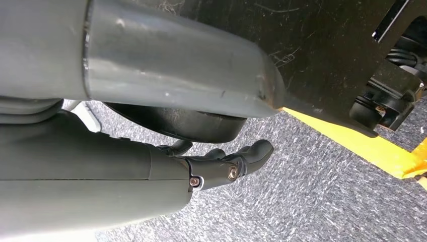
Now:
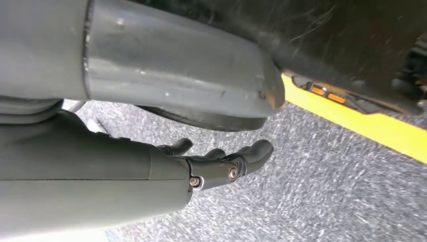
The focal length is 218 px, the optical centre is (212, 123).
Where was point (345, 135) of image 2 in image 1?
[323, 142]
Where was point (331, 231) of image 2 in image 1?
[301, 230]
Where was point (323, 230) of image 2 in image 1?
[294, 228]
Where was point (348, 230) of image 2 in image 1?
[316, 230]
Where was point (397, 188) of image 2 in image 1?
[363, 195]
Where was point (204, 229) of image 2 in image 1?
[184, 220]
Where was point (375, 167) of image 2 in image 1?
[347, 174]
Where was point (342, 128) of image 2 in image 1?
[321, 135]
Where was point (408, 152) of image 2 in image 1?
[377, 162]
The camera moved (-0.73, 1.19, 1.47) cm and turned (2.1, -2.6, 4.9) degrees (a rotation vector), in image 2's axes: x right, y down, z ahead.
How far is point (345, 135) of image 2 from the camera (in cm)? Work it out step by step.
In image 1: (323, 142)
Lens distortion: small
With the camera's turn undone = (323, 142) rotated by (-2.1, 2.6, -4.9) degrees = (338, 140)
Parallax in x = 338 - 345 = -7 px, too small to triangulate
Depth by eye ~ 46.4 cm
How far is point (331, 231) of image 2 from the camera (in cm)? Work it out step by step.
In image 1: (301, 230)
Lens distortion: small
With the camera's turn undone = (301, 230) rotated by (-2.1, 2.6, -4.9) degrees = (324, 234)
Parallax in x = 324 - 331 = -7 px, too small to triangulate
Depth by eye ~ 47.5 cm
